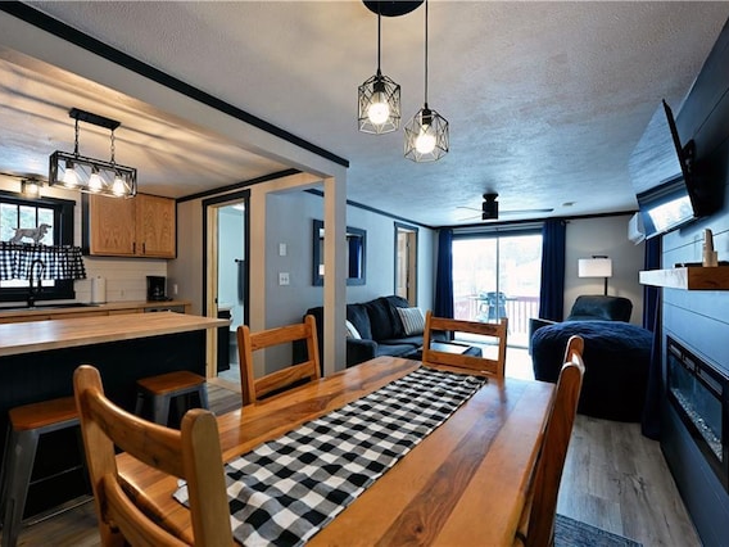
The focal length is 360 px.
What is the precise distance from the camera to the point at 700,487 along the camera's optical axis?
1.83 metres

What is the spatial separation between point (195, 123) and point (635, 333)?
4.01 m

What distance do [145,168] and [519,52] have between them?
3228mm

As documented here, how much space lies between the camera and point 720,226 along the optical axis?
5.26ft

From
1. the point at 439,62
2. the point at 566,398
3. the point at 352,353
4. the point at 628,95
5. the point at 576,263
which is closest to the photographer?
the point at 566,398

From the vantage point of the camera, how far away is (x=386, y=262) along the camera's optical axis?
5.86 m

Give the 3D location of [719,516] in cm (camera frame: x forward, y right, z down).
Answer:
(158, 150, 103)

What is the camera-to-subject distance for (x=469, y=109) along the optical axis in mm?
2204

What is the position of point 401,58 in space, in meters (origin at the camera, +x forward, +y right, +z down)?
(1.69, 0.17, -1.00)

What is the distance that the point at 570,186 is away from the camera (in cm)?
411

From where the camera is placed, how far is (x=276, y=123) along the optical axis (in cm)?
241

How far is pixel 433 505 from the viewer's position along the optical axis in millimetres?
812

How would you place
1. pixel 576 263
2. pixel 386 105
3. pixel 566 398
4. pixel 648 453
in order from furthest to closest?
pixel 576 263 > pixel 648 453 > pixel 386 105 > pixel 566 398

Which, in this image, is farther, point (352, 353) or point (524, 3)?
point (352, 353)

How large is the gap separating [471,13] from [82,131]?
2.61 meters

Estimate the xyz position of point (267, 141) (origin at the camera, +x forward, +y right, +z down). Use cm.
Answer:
(240, -65, -88)

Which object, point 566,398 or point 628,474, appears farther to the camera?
point 628,474

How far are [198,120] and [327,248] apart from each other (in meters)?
1.39

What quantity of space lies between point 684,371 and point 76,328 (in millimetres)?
3505

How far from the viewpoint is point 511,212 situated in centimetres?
557

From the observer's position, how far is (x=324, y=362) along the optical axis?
3.12 meters

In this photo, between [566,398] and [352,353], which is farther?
[352,353]

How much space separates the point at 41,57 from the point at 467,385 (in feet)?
7.34
